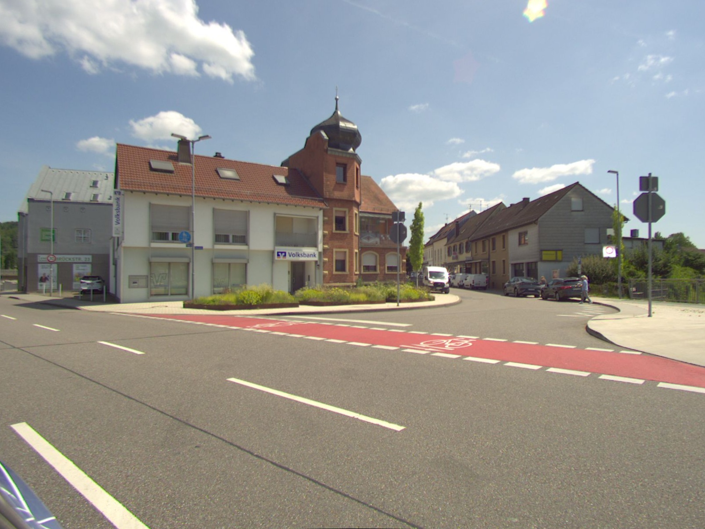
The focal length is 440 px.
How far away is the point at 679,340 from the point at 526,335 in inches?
112

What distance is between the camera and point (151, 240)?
24.8 meters

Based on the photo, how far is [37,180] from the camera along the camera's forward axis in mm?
43590

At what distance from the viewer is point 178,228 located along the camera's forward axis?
2547 centimetres

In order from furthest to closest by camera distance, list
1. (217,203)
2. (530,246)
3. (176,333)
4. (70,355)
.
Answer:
(530,246), (217,203), (176,333), (70,355)

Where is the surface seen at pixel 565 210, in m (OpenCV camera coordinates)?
(19.20, -4.73, 39.33)

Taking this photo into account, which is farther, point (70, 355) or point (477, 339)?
point (477, 339)

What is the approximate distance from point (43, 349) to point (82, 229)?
3879 centimetres

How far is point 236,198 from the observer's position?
26.8m

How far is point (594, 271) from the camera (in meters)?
34.8

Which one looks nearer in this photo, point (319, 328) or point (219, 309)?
point (319, 328)

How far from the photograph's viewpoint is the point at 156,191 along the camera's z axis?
80.0 feet

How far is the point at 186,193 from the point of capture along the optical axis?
25326 mm

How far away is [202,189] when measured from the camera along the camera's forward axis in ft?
85.6

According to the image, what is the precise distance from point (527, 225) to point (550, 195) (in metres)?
5.56

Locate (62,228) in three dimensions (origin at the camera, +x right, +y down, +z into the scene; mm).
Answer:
(-27338, -3295, 41839)

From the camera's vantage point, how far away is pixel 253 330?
1180 cm

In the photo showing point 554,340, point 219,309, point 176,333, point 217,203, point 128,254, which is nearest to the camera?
point 554,340

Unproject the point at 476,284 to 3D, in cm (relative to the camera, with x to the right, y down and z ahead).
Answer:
(1410, 221, 4988)

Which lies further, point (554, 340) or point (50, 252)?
point (50, 252)

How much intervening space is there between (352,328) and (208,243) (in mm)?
16741

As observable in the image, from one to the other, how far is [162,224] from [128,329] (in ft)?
44.3

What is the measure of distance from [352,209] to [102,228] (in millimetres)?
26722
